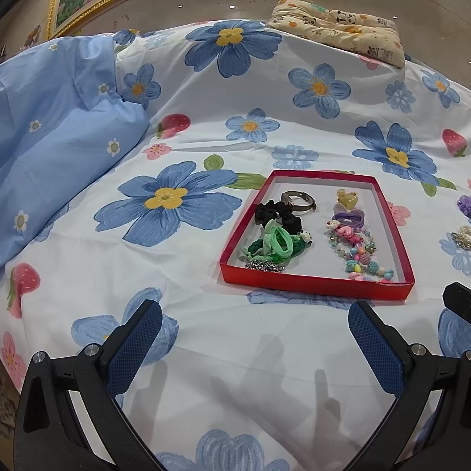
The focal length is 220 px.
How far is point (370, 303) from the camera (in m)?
0.20
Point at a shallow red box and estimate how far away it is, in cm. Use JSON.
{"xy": [319, 259], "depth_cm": 26.7}
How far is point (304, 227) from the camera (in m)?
0.32
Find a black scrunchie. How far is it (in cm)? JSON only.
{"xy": [266, 213], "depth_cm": 32.0}
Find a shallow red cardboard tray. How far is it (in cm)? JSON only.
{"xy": [315, 285], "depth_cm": 21.2}
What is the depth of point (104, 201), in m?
0.38
